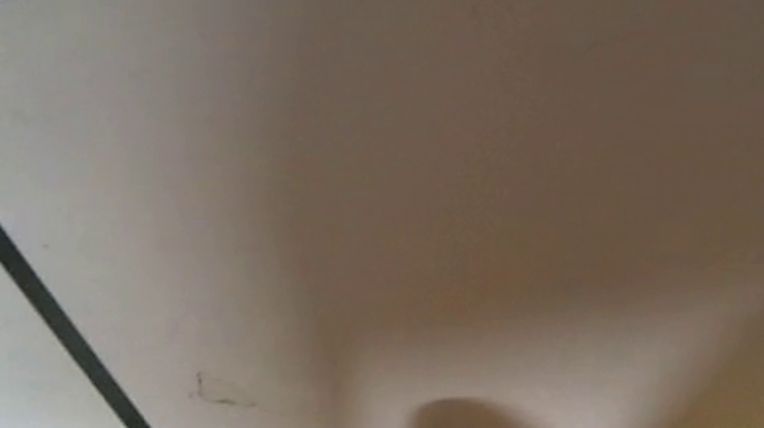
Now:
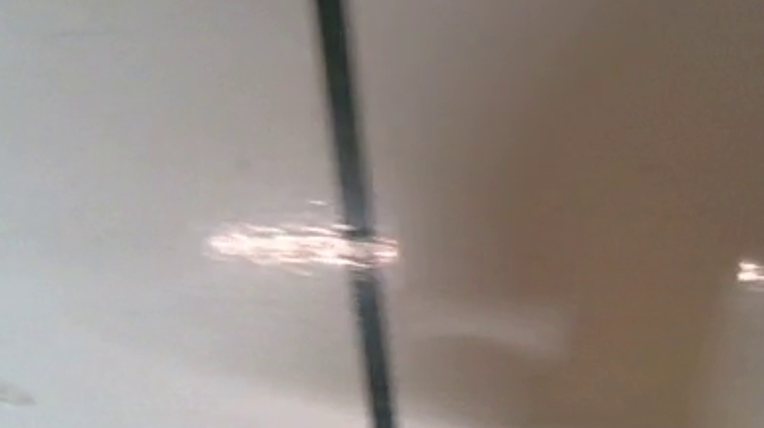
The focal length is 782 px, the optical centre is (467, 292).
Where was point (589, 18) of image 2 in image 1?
out of view
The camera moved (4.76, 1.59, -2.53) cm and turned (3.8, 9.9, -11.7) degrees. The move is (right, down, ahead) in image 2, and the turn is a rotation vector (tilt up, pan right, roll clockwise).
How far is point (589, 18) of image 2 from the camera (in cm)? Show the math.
Match in image 1: out of view, so can't triangulate
Estimated depth ≈ 8.0 cm
